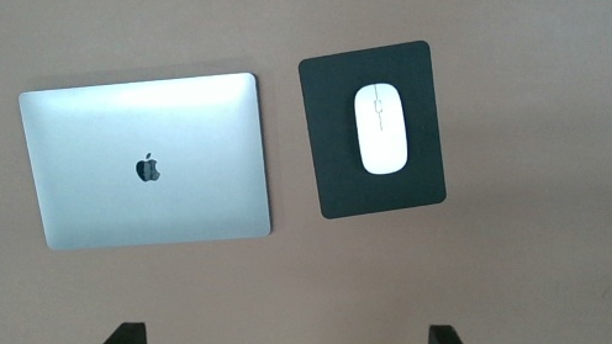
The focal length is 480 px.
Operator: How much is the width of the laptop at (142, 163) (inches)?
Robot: 8.3 in.
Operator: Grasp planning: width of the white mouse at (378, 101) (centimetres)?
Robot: 5.6 cm.
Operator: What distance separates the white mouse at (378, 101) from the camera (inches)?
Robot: 22.8 in.
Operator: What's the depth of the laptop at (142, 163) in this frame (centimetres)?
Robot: 61.8 cm.
